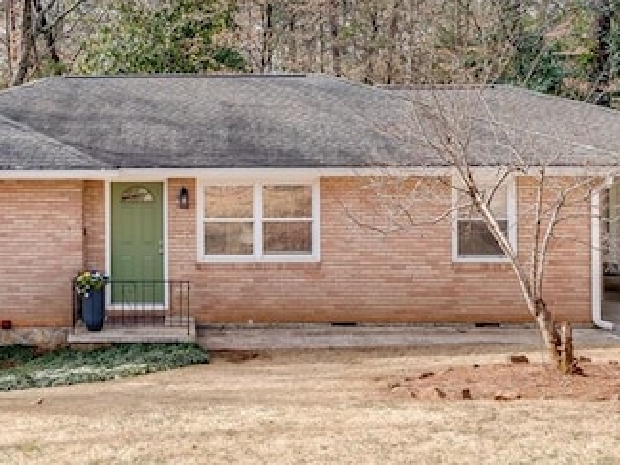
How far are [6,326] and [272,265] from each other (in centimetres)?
441

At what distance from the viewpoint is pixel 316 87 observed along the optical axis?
15274mm

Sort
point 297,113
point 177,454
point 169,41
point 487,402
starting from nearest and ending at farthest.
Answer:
point 177,454 → point 487,402 → point 297,113 → point 169,41

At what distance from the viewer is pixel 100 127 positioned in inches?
506

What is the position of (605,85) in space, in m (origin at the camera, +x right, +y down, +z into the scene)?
(8.93, -4.49, 22.40)

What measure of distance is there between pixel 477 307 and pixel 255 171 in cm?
434

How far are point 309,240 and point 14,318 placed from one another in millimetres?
4987

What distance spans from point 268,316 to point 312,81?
19.1ft

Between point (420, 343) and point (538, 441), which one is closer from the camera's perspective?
point (538, 441)

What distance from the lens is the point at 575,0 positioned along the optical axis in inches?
912

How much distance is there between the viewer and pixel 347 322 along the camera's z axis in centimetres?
1224

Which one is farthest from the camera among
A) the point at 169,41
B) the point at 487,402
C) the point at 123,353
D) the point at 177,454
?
the point at 169,41

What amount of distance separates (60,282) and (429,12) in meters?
16.5

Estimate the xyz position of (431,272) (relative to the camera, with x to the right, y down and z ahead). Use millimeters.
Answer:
(2004, 657, 12246)

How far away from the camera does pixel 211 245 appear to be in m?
12.2

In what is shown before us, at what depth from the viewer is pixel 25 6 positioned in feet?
66.5

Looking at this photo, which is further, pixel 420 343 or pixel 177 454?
pixel 420 343

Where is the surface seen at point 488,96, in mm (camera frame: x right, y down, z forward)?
(3554, -2724, 14629)

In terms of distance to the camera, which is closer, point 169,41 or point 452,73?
point 452,73

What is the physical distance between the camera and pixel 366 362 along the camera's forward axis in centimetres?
1009

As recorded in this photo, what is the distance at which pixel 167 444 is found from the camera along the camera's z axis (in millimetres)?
6247

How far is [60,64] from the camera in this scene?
22.8 m

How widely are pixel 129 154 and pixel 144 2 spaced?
467 inches
